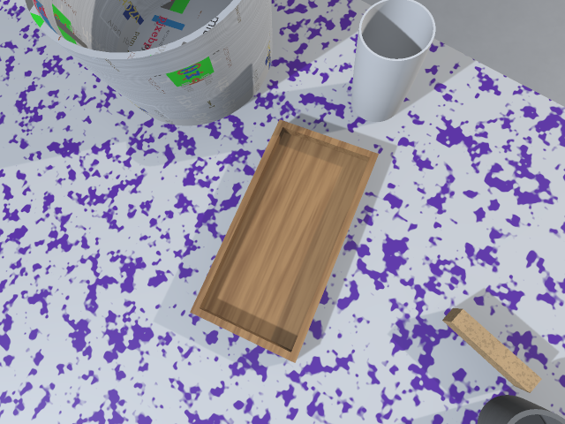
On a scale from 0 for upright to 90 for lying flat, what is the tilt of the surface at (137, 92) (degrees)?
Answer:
6
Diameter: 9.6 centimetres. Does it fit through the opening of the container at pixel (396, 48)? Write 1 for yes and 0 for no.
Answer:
0
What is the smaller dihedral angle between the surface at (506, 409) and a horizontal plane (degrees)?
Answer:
89
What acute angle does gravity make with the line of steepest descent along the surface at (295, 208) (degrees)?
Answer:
90
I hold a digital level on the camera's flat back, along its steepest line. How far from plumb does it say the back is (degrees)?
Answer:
75
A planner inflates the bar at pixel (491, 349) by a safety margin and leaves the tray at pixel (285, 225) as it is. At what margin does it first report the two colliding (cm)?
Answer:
8.7
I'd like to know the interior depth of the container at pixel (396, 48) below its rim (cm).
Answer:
7.9
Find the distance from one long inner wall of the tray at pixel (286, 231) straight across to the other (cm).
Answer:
7.6
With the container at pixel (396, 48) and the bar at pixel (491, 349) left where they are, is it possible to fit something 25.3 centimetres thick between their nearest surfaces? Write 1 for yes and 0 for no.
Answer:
0
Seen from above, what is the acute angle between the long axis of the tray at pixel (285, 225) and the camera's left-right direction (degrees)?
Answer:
67
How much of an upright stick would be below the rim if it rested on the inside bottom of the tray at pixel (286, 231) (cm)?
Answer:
1.0
